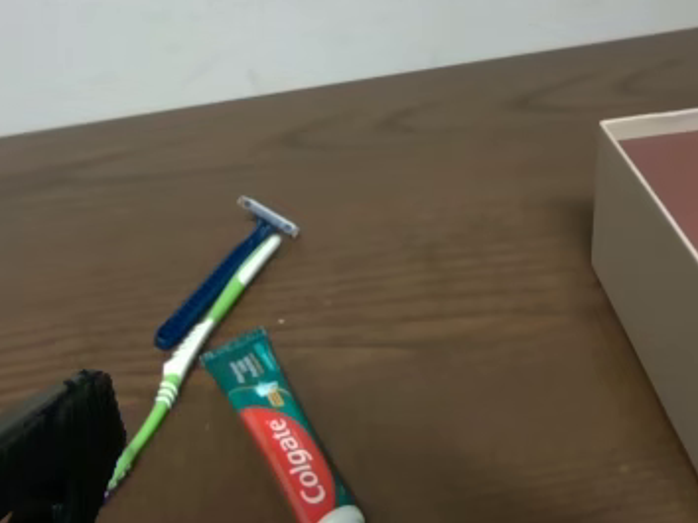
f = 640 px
Which way should the wrist camera pan, left or right, to push the toothpaste tube out of the image soonest?
1. right
2. left
1
Would an arrow drawn from the gripper pointing away from the toothpaste tube aim to the left or right?
1. right
2. left
1
